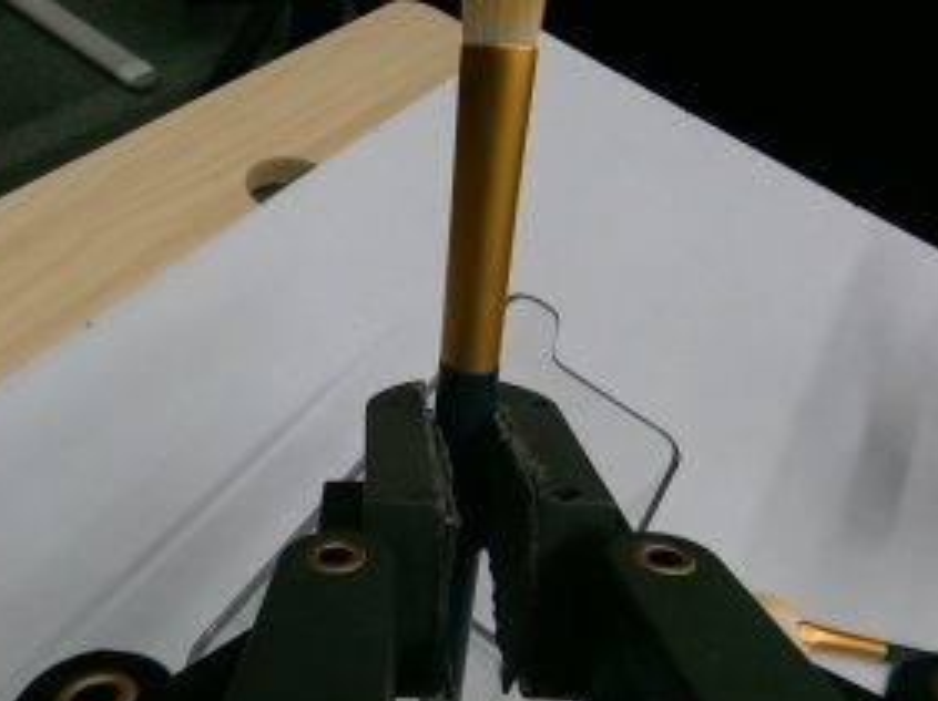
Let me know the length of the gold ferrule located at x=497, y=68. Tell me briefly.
My estimate is 0.038 m.

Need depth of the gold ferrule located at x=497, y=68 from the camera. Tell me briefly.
It's 0.078 m away.

